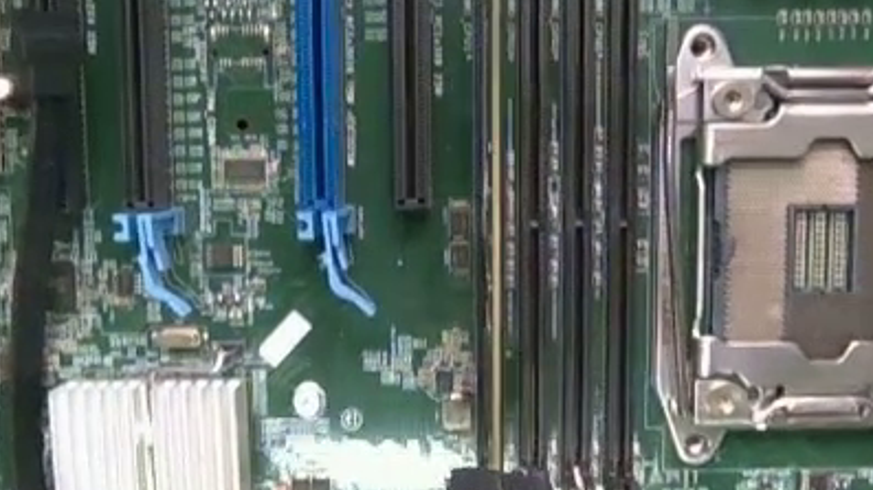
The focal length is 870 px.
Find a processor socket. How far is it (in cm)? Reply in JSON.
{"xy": [821, 203], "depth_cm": 20.0}
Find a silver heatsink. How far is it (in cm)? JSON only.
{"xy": [152, 482], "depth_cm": 20.3}
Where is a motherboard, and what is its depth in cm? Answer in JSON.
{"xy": [388, 93], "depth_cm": 20.1}
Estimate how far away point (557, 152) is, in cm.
20.1
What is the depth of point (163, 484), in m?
0.20
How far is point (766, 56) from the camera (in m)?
0.20
